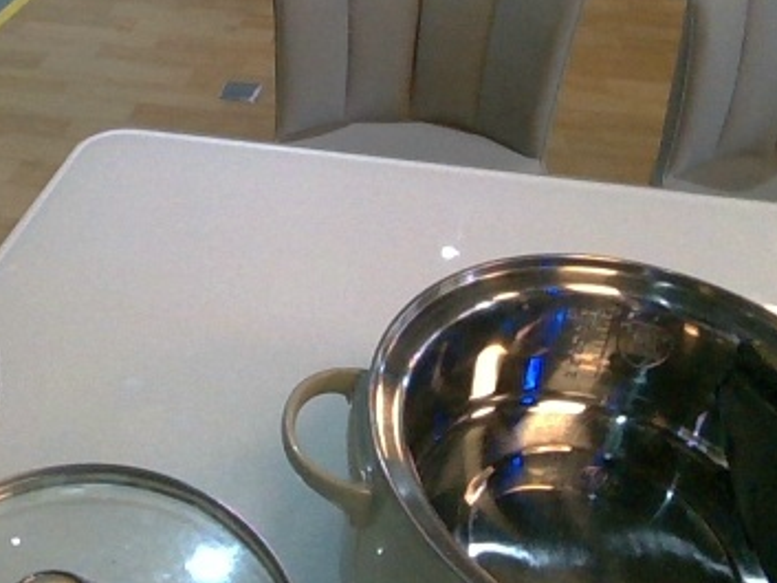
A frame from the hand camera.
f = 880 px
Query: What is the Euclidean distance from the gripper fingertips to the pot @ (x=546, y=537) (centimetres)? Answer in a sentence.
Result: The pot @ (x=546, y=537) is located 40.0cm from the end effector's fingertips.
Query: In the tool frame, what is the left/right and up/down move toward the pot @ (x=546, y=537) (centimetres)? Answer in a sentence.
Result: In gripper coordinates, pointing the fingers straight at the pot @ (x=546, y=537) calls for a shift of 13.0cm to the right and 31.2cm down.
